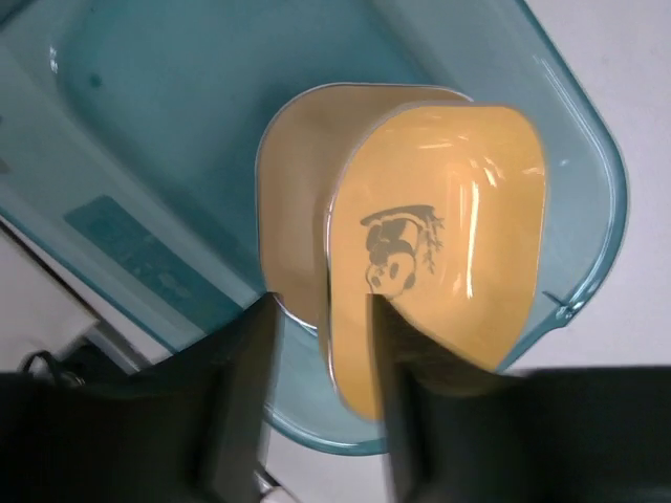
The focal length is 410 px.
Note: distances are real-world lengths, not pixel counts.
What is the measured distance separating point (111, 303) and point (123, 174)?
0.337 ft

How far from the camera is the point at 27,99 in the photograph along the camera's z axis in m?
0.258

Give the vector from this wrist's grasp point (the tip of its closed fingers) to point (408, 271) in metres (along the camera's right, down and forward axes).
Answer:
(0.038, -0.010, 0.037)

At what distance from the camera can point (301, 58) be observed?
26.6 cm

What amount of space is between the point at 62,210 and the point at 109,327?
4.67 inches

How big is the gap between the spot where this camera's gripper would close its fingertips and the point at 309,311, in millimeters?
104

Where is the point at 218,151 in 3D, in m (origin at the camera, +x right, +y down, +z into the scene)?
(-0.081, -0.072, 0.277)

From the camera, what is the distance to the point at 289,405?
253 mm

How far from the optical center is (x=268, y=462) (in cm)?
34.6

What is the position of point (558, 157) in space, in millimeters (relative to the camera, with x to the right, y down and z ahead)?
(124, -56, 229)

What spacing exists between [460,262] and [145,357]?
0.247m

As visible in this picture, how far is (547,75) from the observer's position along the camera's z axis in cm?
21.0

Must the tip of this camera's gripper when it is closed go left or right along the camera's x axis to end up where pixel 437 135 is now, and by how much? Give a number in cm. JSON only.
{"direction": "right", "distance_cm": 4.8}

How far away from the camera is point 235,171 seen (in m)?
0.281

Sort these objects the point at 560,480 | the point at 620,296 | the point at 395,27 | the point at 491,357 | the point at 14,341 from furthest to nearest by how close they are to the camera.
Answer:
the point at 620,296 → the point at 14,341 → the point at 395,27 → the point at 491,357 → the point at 560,480

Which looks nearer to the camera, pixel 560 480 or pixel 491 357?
pixel 560 480

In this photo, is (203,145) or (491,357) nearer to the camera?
(491,357)

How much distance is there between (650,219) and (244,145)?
314 mm

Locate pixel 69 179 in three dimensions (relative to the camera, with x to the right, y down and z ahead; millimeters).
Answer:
(-155, -45, 235)

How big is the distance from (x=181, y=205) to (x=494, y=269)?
20.7cm

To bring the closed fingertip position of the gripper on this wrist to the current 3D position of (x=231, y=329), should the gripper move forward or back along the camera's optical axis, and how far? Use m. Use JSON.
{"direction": "back", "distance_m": 0.044}

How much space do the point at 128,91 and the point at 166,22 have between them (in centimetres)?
4.9

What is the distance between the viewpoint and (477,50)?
275 mm

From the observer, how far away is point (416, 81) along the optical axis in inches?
10.87

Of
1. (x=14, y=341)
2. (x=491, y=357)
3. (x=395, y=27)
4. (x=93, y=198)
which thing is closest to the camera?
(x=491, y=357)

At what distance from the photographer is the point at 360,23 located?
264mm

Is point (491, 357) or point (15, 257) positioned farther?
point (15, 257)
